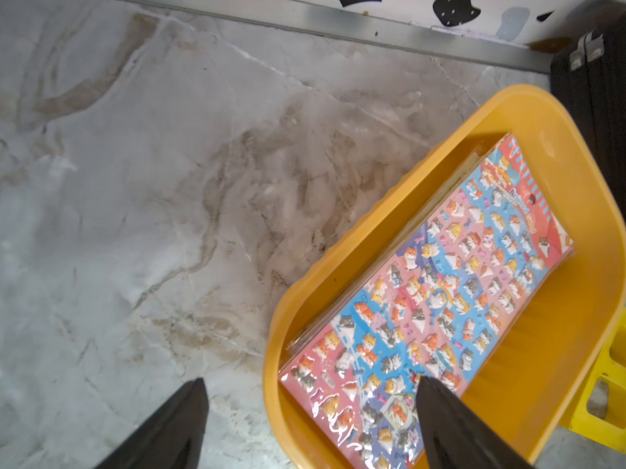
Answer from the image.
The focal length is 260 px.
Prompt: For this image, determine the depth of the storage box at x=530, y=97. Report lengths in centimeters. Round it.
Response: Roughly 16 cm.

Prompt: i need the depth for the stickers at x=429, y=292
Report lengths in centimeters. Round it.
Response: Roughly 17 cm.

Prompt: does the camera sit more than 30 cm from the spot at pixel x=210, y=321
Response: No.

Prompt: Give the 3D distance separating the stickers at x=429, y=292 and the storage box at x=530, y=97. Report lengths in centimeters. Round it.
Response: Roughly 13 cm.

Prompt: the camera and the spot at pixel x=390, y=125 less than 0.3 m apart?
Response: Yes.

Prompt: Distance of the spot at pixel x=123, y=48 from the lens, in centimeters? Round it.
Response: Roughly 16 cm.

